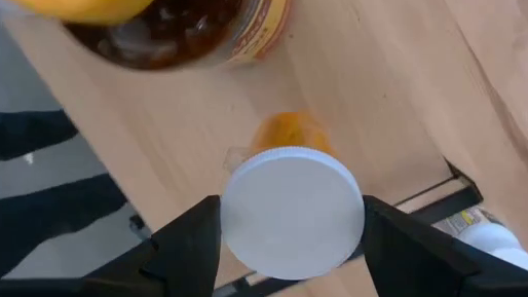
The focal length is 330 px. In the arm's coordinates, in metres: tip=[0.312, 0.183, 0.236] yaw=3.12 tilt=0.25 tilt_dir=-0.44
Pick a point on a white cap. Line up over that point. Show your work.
White cap: pixel (294, 211)
Going straight down, the gripper lands at: (294, 207)
Gap right in the image ≈ 0.001 m
Gap up in the image ≈ 0.003 m
Image right, in the arm's axes = (cos(yaw), sin(yaw)) = (cos(3.12), sin(3.12)) = (-1.000, 0.022)
Image up, in the arm's axes = (-sin(yaw), cos(yaw)) = (-0.022, -1.000)
Move = gap right × image right + gap up × image up = 0.001 × (-1.000, 0.022) + 0.003 × (-0.022, -1.000) = (-0.001, -0.003) m
Goal = tip + move = (0.312, 0.183) + (-0.001, -0.003) = (0.311, 0.180) m
Length of the move = √((-0.001)² + (-0.003)²) = 0.003 m
Lined up already (within 0.02 m)? 0.003 < 0.02, so yes
